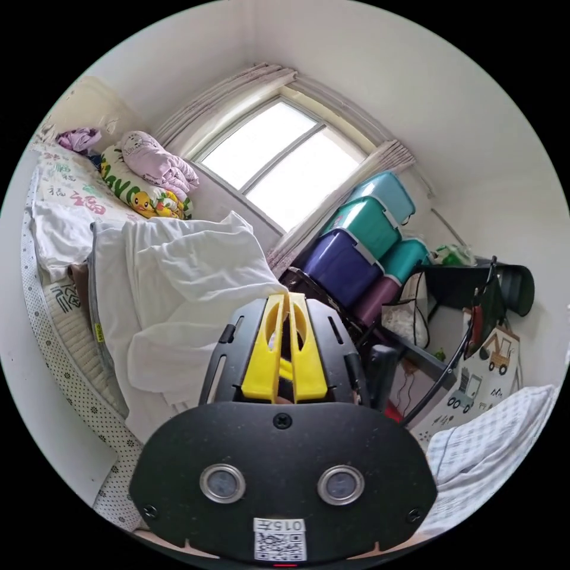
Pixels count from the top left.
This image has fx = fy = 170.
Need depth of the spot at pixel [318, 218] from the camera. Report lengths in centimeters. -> Approx. 129.0cm
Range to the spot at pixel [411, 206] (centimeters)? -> Approx. 93.3cm
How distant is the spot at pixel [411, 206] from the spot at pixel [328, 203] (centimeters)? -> Approx. 67.5cm
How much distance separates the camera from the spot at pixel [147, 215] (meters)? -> Approx. 0.793m
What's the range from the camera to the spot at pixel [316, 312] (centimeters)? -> Approx. 10.0cm
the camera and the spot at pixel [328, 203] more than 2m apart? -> No
